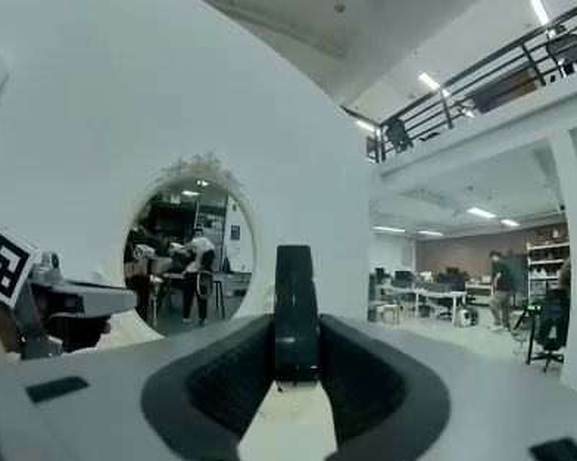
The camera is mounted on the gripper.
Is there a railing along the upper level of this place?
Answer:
Yes, a dark railing runs along the upper level.
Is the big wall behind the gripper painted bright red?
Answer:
No, it's pale
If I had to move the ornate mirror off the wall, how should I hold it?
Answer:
With both hands, by the frame's sides
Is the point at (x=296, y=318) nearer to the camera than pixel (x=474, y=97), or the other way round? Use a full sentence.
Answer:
Looking at pixel (x=474, y=97) and the point at (x=296, y=318), what sits nearer the lens is the point at (x=296, y=318).
